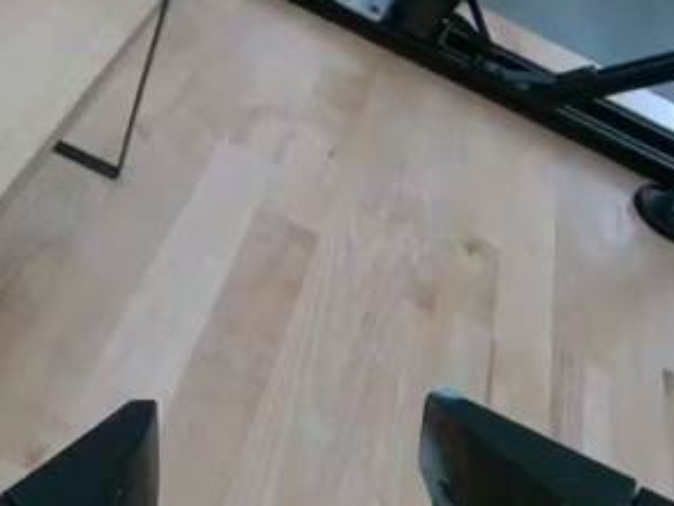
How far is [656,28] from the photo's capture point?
348.1 cm

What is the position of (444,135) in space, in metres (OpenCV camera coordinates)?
(0.092, -0.105, 0.700)

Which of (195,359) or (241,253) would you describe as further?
(241,253)

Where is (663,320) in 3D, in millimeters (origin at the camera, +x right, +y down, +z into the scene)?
(261, 56, 655)

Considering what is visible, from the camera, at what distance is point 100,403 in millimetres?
388

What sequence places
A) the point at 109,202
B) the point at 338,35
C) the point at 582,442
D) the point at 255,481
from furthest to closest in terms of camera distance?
the point at 338,35
the point at 582,442
the point at 109,202
the point at 255,481

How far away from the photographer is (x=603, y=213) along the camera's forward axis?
72.4 cm

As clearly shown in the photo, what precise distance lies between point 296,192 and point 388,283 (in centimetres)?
9.7

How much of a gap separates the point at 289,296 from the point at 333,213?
0.097 metres

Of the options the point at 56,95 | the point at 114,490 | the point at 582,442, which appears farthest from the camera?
the point at 582,442

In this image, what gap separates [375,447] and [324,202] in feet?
0.656

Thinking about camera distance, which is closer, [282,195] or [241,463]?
[241,463]

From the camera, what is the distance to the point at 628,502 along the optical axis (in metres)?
0.075

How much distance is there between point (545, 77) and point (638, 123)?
4.66 inches

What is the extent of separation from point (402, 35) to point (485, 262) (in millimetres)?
266

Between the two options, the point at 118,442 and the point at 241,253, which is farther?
the point at 241,253

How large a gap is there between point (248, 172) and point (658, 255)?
1.269ft

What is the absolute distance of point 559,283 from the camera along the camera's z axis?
2.062ft

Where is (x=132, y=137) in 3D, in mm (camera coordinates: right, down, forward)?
(-149, -84, 531)

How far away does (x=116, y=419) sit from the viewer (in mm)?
94

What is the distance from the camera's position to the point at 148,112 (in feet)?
1.828

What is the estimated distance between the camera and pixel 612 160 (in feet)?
2.609

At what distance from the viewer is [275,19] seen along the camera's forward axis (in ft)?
2.335
